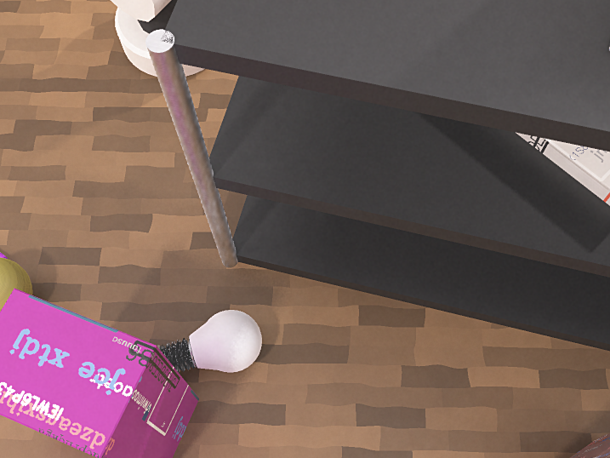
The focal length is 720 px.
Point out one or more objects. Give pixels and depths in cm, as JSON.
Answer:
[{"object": "bulb", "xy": [218, 344], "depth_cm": 53.7}, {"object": "box", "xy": [82, 385], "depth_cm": 41.1}]

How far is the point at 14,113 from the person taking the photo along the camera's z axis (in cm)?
68.1

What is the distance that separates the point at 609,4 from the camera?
353mm

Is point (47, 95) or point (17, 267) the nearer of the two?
point (17, 267)

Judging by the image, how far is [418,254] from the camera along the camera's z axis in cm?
59.5

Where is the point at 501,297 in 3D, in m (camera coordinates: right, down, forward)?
(0.158, 0.055, 0.578)

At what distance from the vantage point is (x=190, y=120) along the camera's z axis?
40.5cm

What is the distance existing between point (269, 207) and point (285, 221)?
20 millimetres

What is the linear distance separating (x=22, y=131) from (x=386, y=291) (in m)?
0.371

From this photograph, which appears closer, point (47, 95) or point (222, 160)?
point (222, 160)

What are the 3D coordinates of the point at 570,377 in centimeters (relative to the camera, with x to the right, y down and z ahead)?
(20.9, 11.7, 56.6)

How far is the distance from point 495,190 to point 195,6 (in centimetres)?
22.5

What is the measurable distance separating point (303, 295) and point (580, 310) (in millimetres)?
223

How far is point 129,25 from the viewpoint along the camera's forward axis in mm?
677

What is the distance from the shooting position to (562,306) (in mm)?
574

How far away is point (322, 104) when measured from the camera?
496mm

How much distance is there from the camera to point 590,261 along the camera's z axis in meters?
0.443
